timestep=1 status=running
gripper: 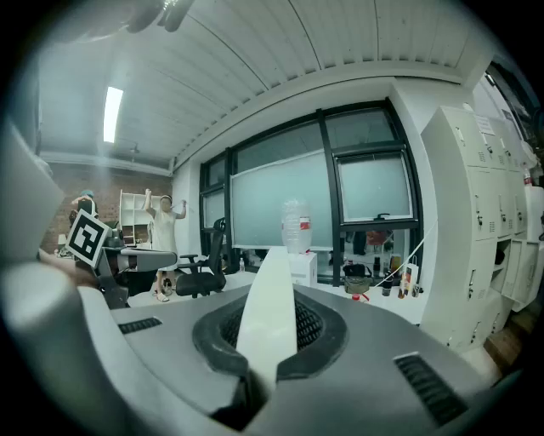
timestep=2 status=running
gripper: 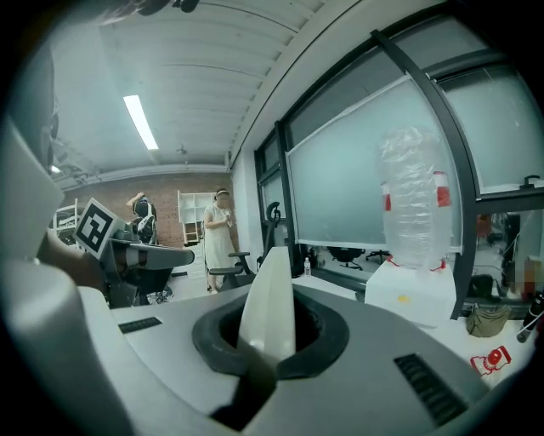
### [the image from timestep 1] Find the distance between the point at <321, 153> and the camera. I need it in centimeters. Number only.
143

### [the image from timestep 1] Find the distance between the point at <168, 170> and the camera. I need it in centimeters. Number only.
246

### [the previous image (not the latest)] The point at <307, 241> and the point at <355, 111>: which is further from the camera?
point at <355, 111>

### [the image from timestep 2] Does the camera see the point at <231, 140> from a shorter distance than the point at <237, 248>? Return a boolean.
True

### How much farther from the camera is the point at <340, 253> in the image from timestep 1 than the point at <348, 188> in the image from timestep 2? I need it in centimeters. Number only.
27

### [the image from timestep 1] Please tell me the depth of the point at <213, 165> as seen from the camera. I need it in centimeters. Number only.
253

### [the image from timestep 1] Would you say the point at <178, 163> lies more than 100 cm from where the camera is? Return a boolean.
True

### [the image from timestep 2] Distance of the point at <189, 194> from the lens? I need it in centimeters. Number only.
259

